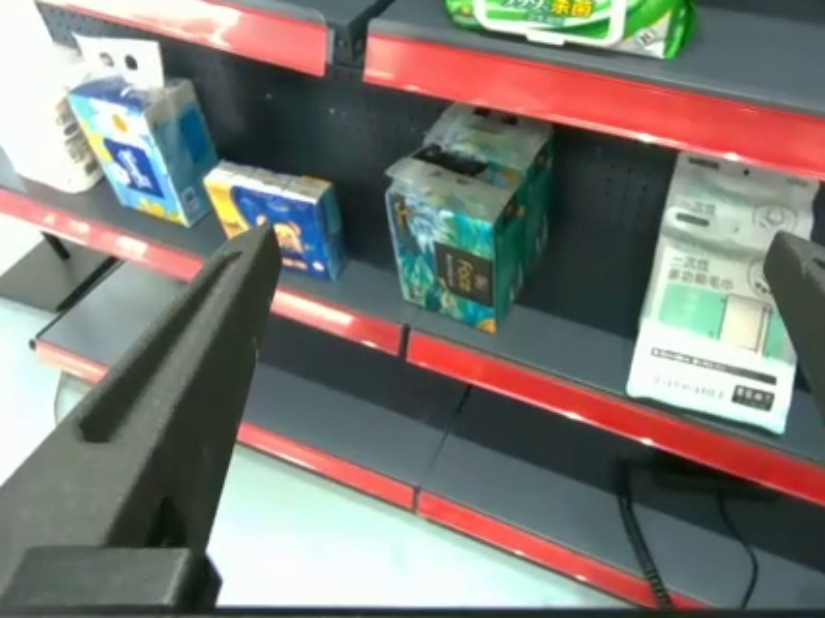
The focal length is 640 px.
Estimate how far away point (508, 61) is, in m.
0.497
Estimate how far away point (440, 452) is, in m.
1.164
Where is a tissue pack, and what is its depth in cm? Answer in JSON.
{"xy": [258, 198], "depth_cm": 87.7}
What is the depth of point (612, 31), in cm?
46.8
